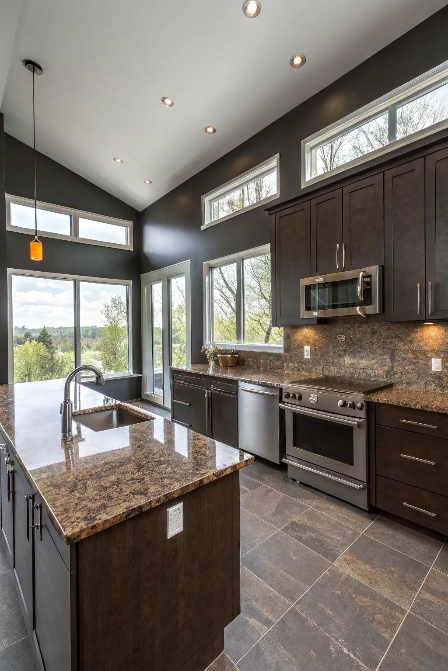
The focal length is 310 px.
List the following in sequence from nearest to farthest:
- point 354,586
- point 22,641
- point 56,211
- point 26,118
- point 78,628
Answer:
point 78,628 < point 22,641 < point 354,586 < point 26,118 < point 56,211

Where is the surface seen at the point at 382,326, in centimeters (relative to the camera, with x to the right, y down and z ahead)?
(141, -8, 278)

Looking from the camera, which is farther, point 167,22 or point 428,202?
point 167,22

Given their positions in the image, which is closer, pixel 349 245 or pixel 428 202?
pixel 428 202

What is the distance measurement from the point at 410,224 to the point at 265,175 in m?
2.13

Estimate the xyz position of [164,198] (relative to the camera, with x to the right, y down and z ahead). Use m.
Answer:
(-1.05, -2.45, 5.55)

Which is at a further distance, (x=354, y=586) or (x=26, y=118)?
(x=26, y=118)

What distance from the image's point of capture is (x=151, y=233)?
19.4ft

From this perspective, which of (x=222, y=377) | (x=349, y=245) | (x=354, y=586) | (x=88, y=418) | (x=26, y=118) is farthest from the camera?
(x=26, y=118)

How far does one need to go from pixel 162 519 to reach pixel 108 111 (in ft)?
15.2

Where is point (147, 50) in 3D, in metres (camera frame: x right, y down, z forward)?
(-0.73, -2.75, 3.00)

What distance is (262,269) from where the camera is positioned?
3947 millimetres

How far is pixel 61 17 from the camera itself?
2.85m

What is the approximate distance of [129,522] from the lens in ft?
3.13

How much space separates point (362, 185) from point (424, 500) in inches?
94.2

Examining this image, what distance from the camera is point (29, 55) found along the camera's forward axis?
3.33m

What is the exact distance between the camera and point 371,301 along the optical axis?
2.51 meters

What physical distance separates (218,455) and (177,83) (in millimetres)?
3766

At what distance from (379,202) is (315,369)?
1658 mm

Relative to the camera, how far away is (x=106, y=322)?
5895mm

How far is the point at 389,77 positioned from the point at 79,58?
10.0 ft

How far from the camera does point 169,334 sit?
223 inches

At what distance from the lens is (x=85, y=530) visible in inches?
32.6
